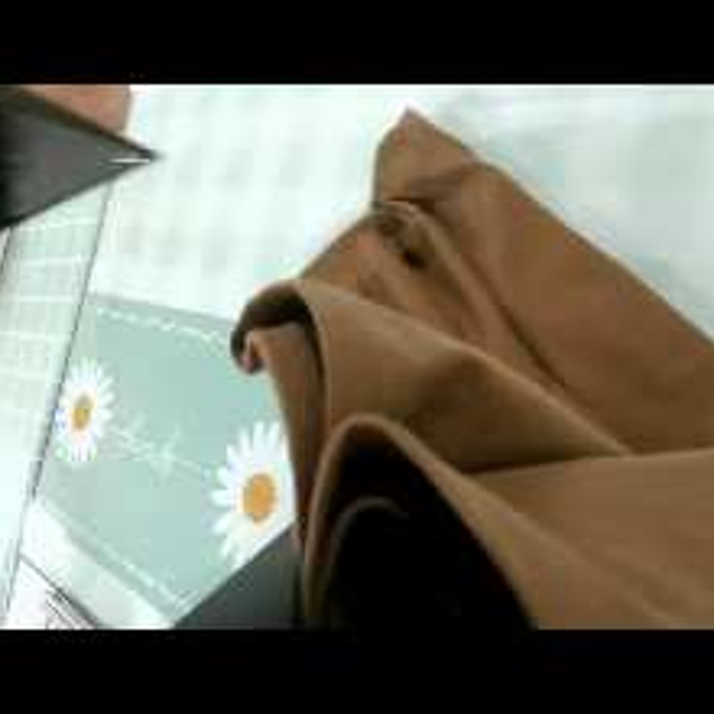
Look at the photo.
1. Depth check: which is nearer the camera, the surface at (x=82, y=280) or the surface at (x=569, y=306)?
the surface at (x=569, y=306)
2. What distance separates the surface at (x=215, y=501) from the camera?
about 62.4 cm
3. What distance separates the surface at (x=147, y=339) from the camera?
about 75.0 cm
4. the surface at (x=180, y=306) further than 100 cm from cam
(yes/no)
no
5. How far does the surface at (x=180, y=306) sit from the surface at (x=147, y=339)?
about 5.9 cm
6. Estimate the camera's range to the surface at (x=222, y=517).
about 61.3 cm
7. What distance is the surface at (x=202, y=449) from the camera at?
about 65.0 cm
